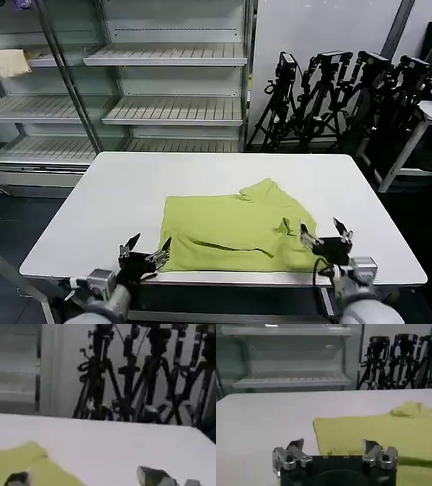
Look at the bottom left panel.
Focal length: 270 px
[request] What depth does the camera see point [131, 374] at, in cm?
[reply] Approximately 122 centimeters.
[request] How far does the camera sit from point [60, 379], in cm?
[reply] Approximately 161 centimeters.
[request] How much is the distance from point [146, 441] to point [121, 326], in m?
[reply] Approximately 1.15 meters.
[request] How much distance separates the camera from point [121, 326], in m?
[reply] Approximately 1.62 meters.
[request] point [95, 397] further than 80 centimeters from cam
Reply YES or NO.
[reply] YES.
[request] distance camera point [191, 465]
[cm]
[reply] Approximately 52 centimeters.
